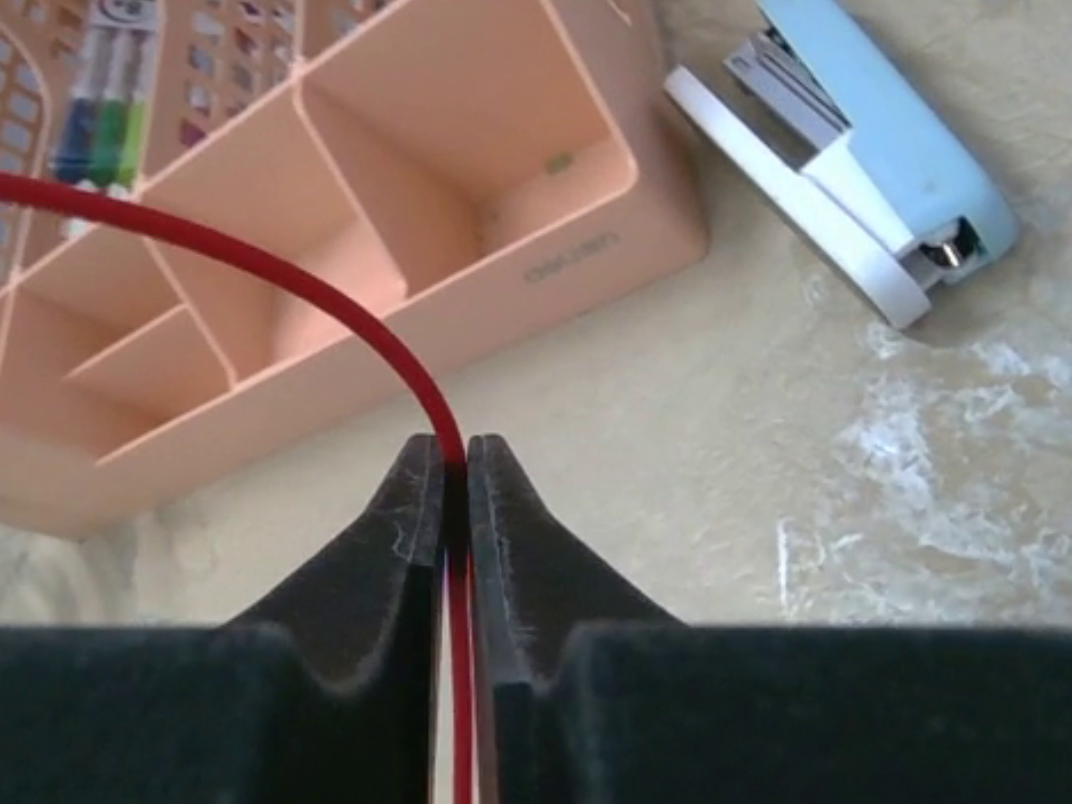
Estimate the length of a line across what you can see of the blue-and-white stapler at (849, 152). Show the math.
Real size ≈ 4.1 cm
Endpoints: (784, 212), (915, 94)
Size in the image = √((915 − 784)² + (212 − 94)²) = 176 px
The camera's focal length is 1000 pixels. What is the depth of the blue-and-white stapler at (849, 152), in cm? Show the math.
Depth = focal length × real size / size in the image = 1000 × 4.1 / 176 = 23.3 cm
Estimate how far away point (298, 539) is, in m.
0.360
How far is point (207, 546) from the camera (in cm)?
39.3
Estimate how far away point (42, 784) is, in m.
0.031
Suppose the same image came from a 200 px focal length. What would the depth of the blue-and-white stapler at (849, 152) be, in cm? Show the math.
Depth = focal length × real size / size in the image = 200 × 4.1 / 176 = 4.7 cm
